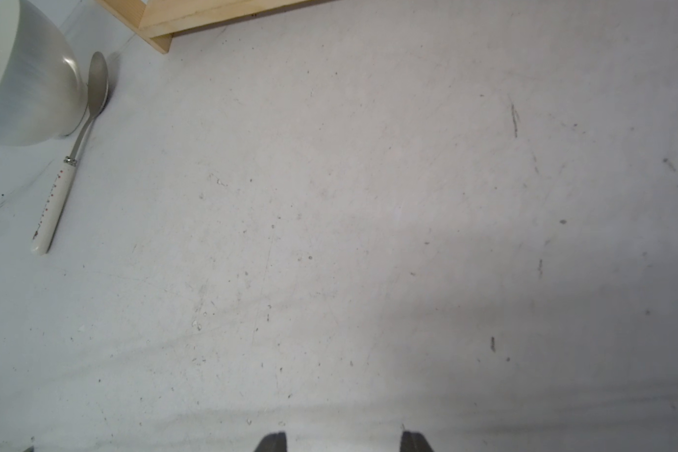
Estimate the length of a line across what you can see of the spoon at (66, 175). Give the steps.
True span ≈ 17.3 cm
Opposite edges: (41, 254), (105, 60)
Apparent span = √((105 − 41)² + (254 − 60)²) = 204 px
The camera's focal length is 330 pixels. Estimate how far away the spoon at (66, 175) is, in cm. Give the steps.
Depth = focal length × true span ÷ apparent span = 330 × 17.3 ÷ 204 = 28.0 cm
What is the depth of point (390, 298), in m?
0.15
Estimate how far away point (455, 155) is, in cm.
14.7
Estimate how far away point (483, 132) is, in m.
0.14
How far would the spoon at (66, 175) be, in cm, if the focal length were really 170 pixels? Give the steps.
Depth = focal length × true span ÷ apparent span = 170 × 17.3 ÷ 204 = 14.4 cm
